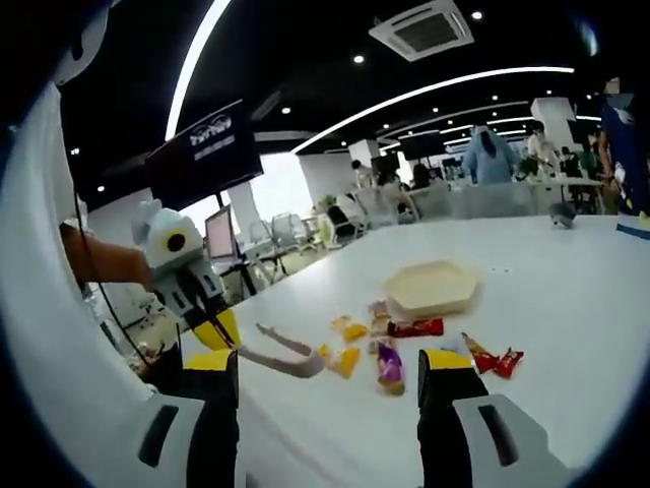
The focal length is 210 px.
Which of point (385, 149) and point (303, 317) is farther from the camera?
point (385, 149)

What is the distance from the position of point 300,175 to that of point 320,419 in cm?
590.5

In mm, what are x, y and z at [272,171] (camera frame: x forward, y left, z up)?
(5132, 1456, 2080)

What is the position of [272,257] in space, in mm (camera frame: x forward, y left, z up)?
(2784, 749, -75)

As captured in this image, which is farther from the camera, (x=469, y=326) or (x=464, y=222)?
(x=464, y=222)

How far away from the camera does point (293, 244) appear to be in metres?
3.024

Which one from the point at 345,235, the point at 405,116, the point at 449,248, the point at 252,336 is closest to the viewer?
the point at 252,336

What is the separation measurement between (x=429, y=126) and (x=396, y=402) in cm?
685.8

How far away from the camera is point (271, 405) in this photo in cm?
24.6

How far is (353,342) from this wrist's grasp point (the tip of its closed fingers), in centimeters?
25.0

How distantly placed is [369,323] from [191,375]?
36.7cm

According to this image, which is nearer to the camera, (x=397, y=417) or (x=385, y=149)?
(x=397, y=417)

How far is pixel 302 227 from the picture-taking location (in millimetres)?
4624

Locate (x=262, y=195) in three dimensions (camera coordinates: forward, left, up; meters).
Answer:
(4.984, 1.639, 1.385)

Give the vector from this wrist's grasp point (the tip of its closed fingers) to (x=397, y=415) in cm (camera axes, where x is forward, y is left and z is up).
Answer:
(6.1, -6.8, -13.5)

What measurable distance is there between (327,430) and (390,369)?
0.112 m

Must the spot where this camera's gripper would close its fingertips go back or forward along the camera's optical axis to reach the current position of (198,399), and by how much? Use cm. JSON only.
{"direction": "back", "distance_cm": 7.6}

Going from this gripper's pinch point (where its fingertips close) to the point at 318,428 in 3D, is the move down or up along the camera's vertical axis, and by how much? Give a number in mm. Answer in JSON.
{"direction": "down", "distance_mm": 159}

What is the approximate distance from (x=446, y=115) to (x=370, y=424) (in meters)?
6.307

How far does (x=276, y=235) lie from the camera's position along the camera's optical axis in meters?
3.043

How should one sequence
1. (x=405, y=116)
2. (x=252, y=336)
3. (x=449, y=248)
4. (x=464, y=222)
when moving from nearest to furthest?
(x=252, y=336), (x=449, y=248), (x=464, y=222), (x=405, y=116)

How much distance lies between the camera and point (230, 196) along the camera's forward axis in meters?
4.502

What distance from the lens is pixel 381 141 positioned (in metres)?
5.668

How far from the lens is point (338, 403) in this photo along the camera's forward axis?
0.232m

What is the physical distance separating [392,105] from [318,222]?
3.282 meters

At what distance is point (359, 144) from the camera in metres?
5.806

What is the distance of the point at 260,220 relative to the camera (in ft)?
14.678
